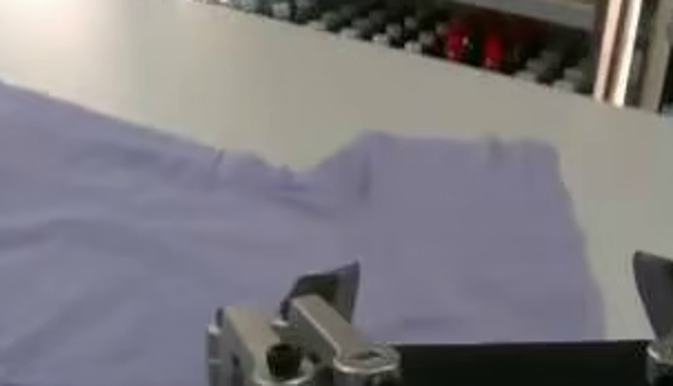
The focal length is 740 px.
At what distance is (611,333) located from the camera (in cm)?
37.3

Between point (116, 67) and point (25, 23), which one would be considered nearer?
point (116, 67)

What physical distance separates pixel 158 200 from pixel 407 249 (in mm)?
162

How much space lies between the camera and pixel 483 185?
1.633 ft

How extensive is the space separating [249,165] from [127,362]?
7.36 inches

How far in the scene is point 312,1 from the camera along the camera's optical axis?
1.506 metres

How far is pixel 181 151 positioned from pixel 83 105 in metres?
0.116

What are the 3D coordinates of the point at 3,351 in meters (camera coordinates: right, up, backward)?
(-0.149, -0.071, -0.382)

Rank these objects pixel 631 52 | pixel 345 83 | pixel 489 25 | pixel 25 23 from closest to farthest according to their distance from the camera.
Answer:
pixel 345 83, pixel 25 23, pixel 631 52, pixel 489 25

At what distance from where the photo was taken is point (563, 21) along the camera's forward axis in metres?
1.124

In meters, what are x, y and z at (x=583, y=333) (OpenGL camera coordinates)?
(0.127, -0.073, -0.372)

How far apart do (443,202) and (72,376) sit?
230mm

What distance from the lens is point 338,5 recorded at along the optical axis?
1.537 metres

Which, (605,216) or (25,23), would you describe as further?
(25,23)

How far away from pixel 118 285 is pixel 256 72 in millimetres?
294

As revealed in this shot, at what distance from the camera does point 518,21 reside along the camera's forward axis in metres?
1.327

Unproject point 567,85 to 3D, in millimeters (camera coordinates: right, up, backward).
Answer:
(386, 179, -1184)

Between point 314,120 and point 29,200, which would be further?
point 314,120

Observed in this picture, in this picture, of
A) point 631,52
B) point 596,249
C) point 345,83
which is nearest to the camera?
point 596,249

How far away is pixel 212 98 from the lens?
2.042 ft

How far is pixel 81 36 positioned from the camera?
2.435 feet

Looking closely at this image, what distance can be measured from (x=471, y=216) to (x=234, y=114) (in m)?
0.223

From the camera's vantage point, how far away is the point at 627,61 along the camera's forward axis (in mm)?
1003
